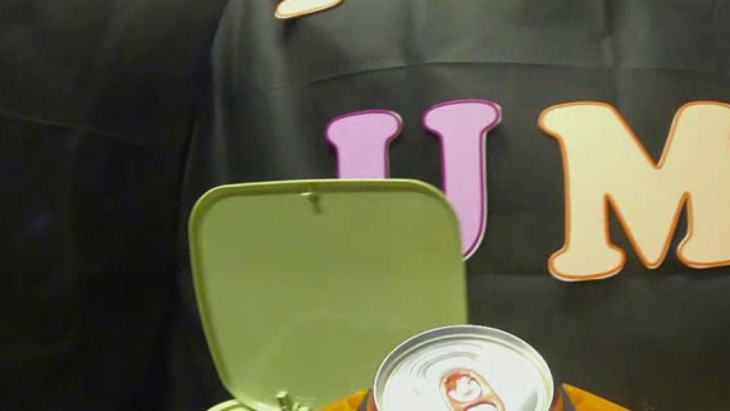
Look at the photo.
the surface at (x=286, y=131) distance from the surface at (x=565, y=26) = 21.7 inches
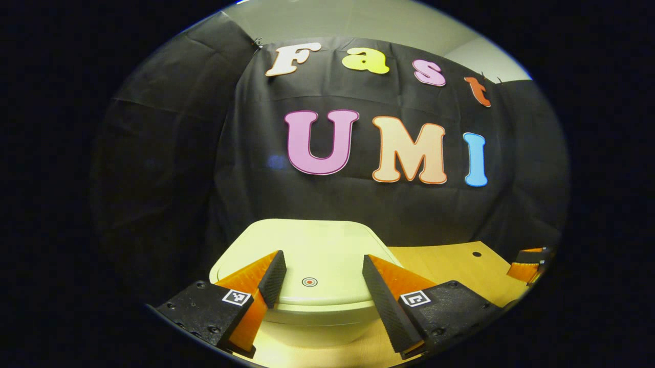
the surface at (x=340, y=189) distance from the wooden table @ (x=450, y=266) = 25.3 inches
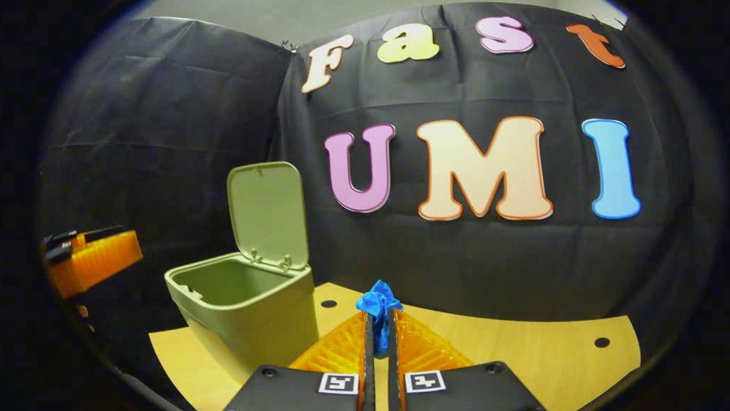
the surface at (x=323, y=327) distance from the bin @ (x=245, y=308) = 16.8 inches
